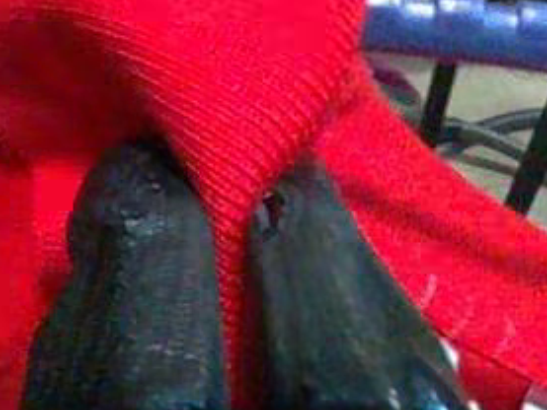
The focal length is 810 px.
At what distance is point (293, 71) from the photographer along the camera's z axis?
0.252ft

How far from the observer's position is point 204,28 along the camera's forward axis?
0.250ft

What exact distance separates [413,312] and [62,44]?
0.134 ft

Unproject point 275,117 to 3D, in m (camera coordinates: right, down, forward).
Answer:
(0.000, -0.008, 0.075)

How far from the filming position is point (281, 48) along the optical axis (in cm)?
7.7

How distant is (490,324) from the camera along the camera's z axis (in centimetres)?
11.7

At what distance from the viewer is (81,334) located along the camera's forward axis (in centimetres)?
6.3

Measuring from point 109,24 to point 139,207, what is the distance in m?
0.018

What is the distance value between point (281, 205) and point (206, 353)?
17mm

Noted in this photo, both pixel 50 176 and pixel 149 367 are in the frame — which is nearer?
pixel 149 367

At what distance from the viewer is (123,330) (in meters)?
0.062

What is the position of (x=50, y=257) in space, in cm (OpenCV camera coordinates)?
(-3.1, 0.7, 10.9)

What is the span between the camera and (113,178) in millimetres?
77

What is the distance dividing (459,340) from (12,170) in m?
0.063

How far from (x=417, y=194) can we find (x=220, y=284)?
51 millimetres

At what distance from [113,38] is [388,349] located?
37mm

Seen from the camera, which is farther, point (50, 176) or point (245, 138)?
point (50, 176)

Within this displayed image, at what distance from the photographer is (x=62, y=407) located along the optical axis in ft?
0.198

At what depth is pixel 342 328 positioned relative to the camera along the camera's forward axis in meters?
0.066

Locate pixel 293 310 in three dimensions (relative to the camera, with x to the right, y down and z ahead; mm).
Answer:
(1, 8, 66)

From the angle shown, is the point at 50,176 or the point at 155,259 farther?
the point at 50,176
